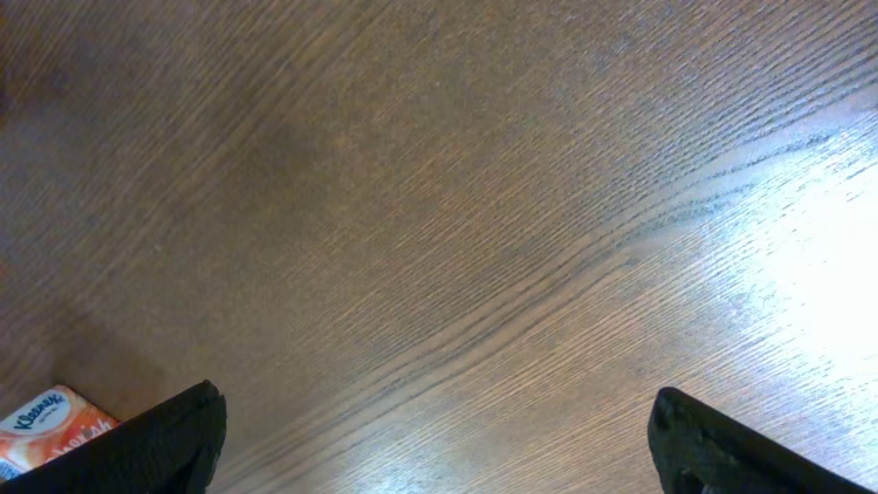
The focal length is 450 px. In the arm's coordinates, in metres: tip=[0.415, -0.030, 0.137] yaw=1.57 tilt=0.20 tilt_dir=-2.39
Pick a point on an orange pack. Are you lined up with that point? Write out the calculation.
Orange pack: at (59, 420)
Where the gripper would land: (474, 235)
Gap right in the picture ≈ -0.252 m
Gap up in the picture ≈ -0.121 m
Picture right, in the arm's axes = (cos(yaw), sin(yaw)) = (cos(1.57), sin(1.57)) = (0.001, 1.000)
Picture up, in the arm's axes = (-sin(yaw), cos(yaw)) = (-1.000, 0.001)
Move = gap right · picture right + gap up · picture up = -0.252 · (0.001, 1.000) + (-0.121) · (-1.000, 0.001) = (0.121, -0.252) m
New position = tip + move = (0.415, -0.030) + (0.121, -0.252) = (0.536, -0.282) m
Distance to move = √(0.121² + (-0.252)²) = 0.280 m
Lined up (within 0.02 m)? 0.280 ≥ 0.02, so no
